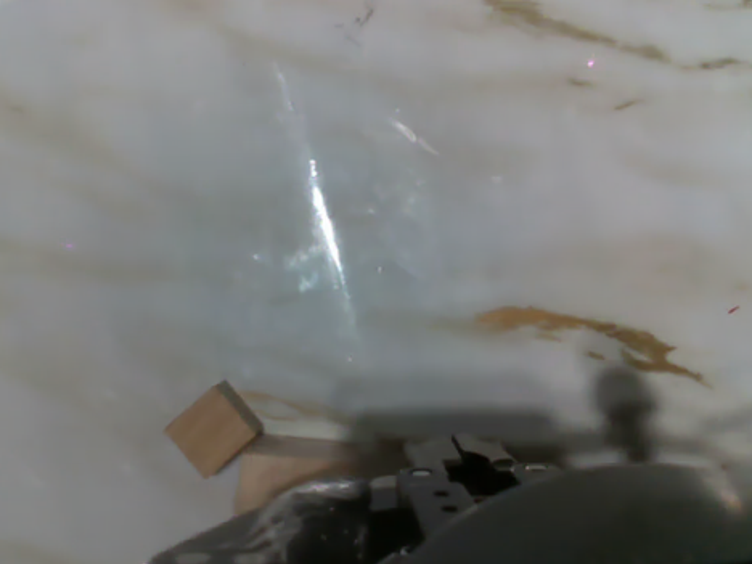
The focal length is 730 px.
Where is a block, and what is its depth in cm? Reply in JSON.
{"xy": [214, 428], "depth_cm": 32.4}
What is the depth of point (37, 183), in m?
0.356
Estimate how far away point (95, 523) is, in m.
0.353
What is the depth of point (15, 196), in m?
0.356
